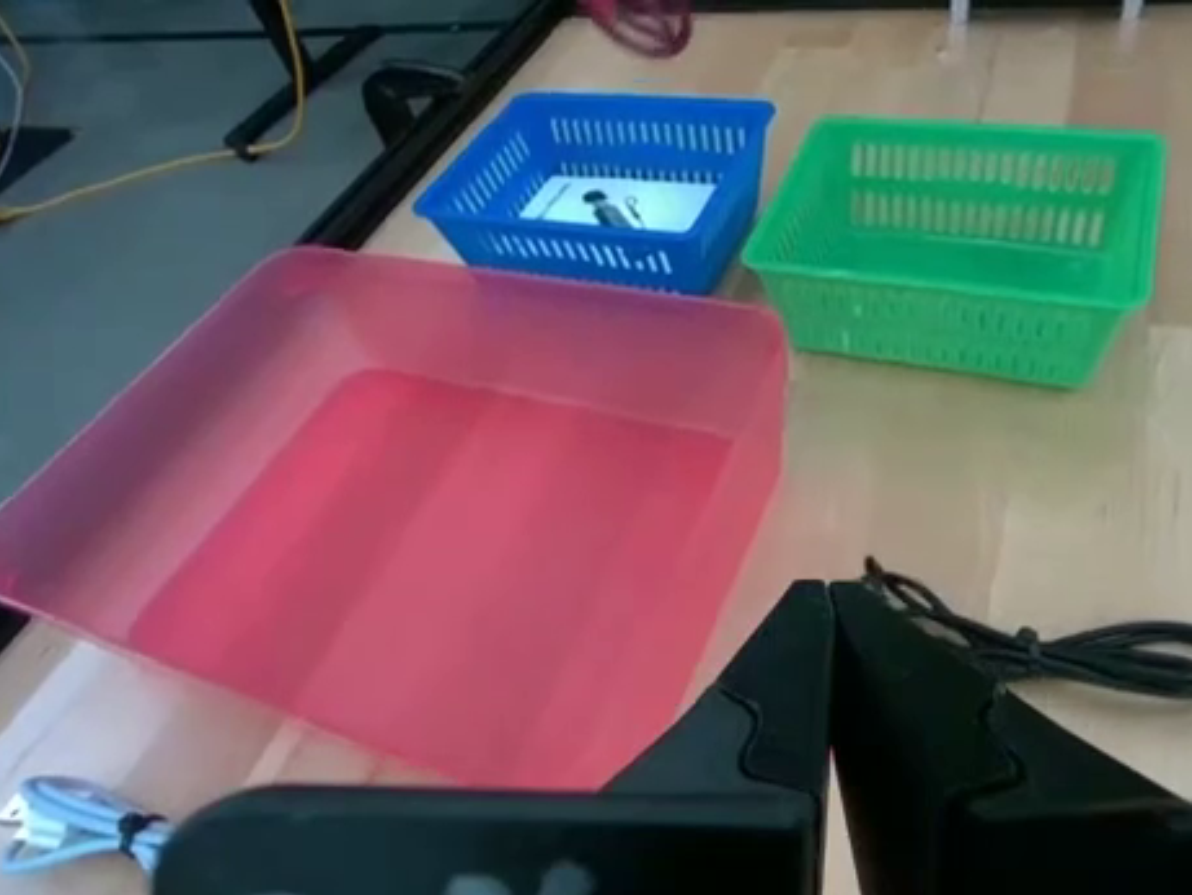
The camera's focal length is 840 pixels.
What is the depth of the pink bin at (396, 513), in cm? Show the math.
Physical size ≈ 19.0 cm
Opposite edges: (290, 710), (464, 270)
Size in the image = √((464 − 290)² + (710 − 270)²) = 473 px
Distance from the camera = focal length × physical size / size in the image = 840 × 19.0 / 473 = 33.7 cm
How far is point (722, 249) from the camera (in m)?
0.409
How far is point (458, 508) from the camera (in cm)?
35.6
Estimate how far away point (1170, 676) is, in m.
0.249
